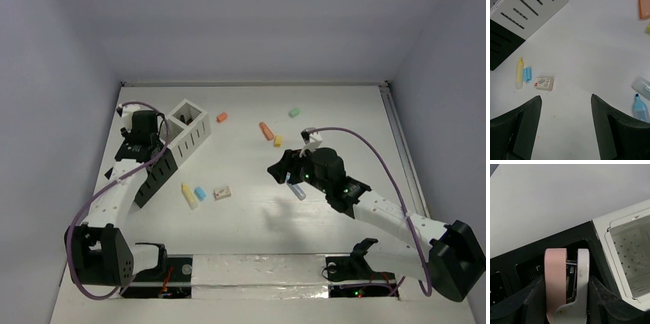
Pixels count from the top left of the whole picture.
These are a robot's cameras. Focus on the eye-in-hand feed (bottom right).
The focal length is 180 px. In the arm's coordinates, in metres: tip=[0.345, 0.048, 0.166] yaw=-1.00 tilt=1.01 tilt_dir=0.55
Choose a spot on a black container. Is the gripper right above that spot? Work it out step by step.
Black container: pixel (505, 263)
Going straight down, the gripper lands at: (567, 278)
Gap right in the picture ~ -0.060 m
Gap up in the picture ~ 0.015 m
Picture right, in the arm's axes = (cos(yaw), sin(yaw)) = (cos(-1.00), sin(-1.00)) = (0.540, -0.841)
Picture up, in the arm's axes = (-sin(yaw), cos(yaw)) = (0.841, 0.540)
Move = gap right * picture right + gap up * picture up = -0.060 * (0.540, -0.841) + 0.015 * (0.841, 0.540) = (-0.020, 0.059) m
New position = tip + move = (0.345, 0.048) + (-0.020, 0.059) = (0.325, 0.107) m
Distance to move = sqrt((-0.020)**2 + 0.059**2) = 0.062 m
Lined up (within 0.02 m)? 0.062 >= 0.02, so no
